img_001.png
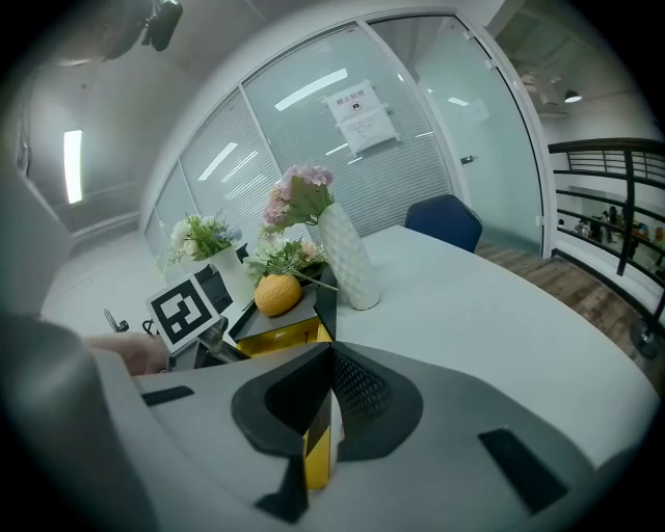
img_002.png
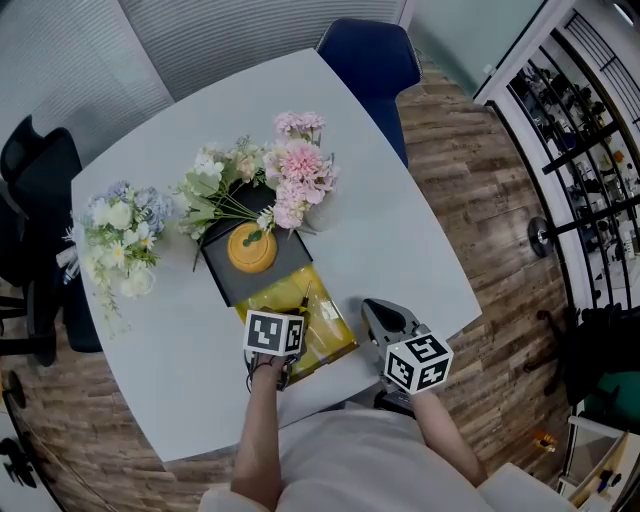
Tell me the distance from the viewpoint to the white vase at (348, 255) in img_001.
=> It's 260 millimetres away.
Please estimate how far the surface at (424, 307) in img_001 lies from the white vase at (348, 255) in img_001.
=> They're about 155 millimetres apart.
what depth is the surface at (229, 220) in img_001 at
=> Maybe 1339 millimetres.
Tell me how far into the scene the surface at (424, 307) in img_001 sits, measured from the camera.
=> I'd estimate 236 millimetres.
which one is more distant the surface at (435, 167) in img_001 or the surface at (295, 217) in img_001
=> That would be the surface at (435, 167) in img_001.
